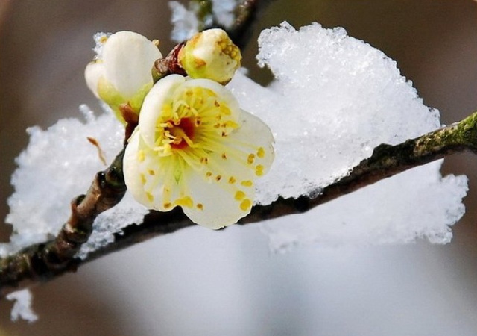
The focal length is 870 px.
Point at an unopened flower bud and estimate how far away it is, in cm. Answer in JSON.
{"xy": [210, 56], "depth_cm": 11.6}
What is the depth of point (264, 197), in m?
0.162
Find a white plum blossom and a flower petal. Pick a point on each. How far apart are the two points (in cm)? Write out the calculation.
White plum blossom: at (197, 152), depth ≈ 13.2 cm
Flower petal: at (135, 169), depth ≈ 12.4 cm
Offset across the image ≈ 0.9 cm
Depth offset = 13.2 - 12.4 = 0.8 cm
Total distance = √(offset across the image² + depth offset²) = √(0.9² + 0.8²) = 1.2 cm
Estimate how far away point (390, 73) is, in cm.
16.3
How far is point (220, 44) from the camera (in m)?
0.117
